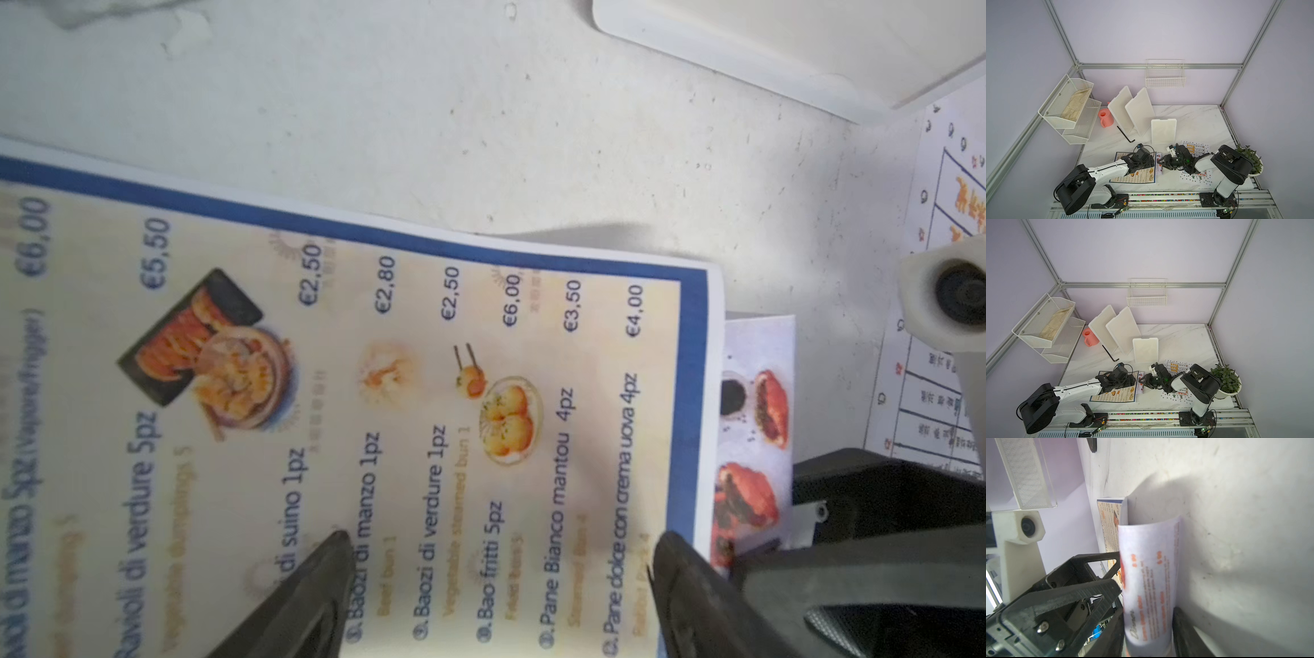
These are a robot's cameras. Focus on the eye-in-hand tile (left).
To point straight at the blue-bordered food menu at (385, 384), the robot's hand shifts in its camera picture up.
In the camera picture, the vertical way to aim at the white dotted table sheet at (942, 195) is up.
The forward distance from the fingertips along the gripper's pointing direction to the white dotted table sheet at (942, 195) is 15.6 cm.
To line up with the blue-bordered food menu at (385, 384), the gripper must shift left.
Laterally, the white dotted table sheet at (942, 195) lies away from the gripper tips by 23.6 cm right.
